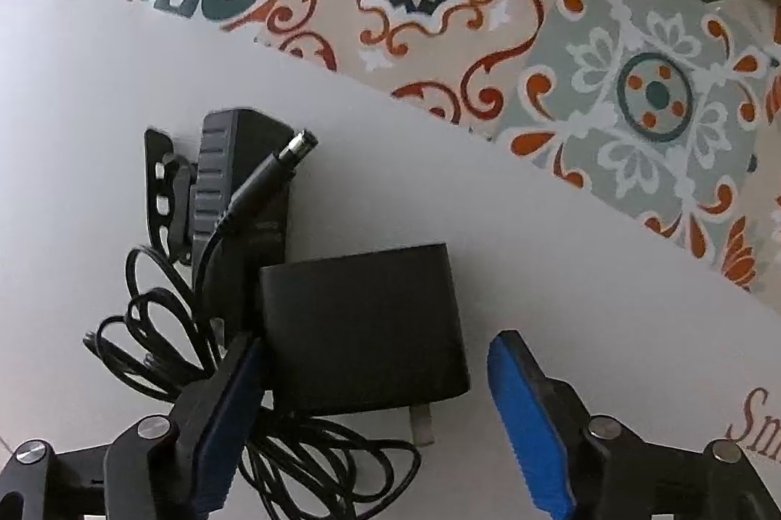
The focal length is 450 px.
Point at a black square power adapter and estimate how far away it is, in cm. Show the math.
Pixel: (366, 325)
Opposite edges: (268, 346), (459, 320)
Apparent size = sqrt((459 - 268)^2 + (346 - 320)^2) = 193 px
Physical size: about 5.0 cm
Distance from the camera = focal length * physical size / apparent size = 450 * 5.0 / 193 = 11.7 cm
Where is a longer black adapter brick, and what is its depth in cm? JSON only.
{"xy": [215, 165], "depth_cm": 12.1}
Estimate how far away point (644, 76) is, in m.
0.124
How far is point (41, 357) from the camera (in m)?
0.168
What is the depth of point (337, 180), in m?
0.142
